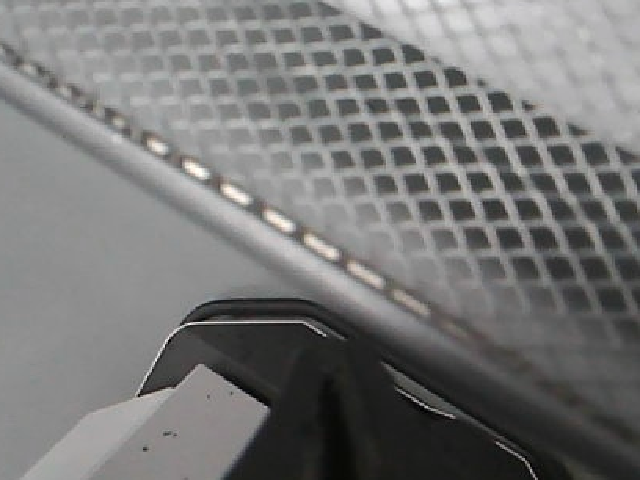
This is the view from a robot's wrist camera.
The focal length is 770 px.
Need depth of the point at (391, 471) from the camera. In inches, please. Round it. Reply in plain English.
The depth of the point at (391, 471) is 3 inches.
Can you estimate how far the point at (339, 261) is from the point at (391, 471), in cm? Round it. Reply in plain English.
Measured in 3D, the distance from the point at (391, 471) to the point at (339, 261) is 12 centimetres.
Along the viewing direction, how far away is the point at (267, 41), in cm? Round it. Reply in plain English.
From the viewpoint of this photo, the point at (267, 41) is 21 centimetres away.
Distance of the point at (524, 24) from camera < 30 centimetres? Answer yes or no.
yes
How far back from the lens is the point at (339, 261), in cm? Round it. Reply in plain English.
The point at (339, 261) appears at a camera distance of 20 centimetres.
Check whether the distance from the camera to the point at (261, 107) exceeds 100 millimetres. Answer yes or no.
yes
